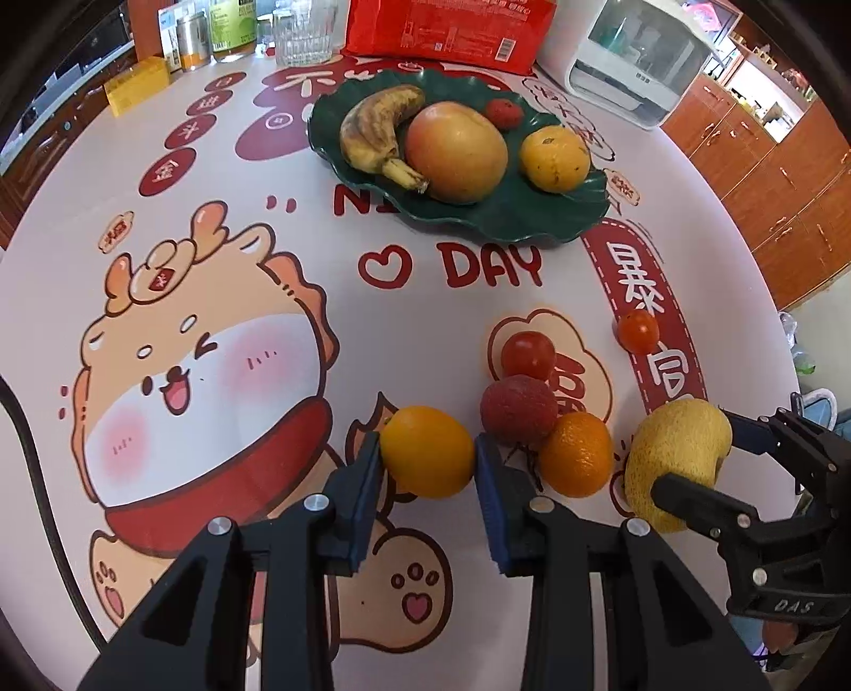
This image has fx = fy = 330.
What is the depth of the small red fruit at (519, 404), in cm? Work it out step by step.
Real span ≈ 2.8 cm
Opposite edges: (519, 375), (519, 443)
Span in pixels = 443 - 375 = 68 px
Distance from the camera = focal length · real span / span in pixels = 330 · 2.8 / 68 = 13.6 cm
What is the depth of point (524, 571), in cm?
6.5
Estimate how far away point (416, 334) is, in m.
0.161
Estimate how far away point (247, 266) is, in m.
0.156
